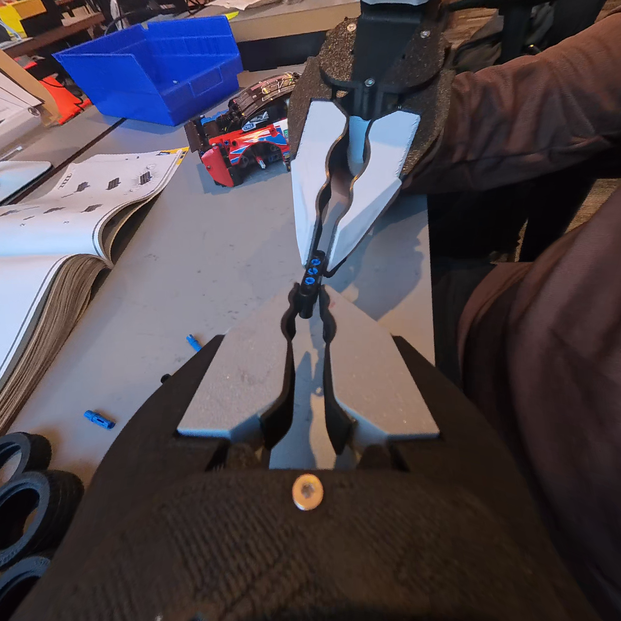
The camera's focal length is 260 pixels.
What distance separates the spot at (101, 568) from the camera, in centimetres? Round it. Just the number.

4

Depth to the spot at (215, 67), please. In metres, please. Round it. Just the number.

0.48

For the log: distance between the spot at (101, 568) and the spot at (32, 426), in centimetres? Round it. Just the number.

23

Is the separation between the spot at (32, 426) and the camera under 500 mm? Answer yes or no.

yes

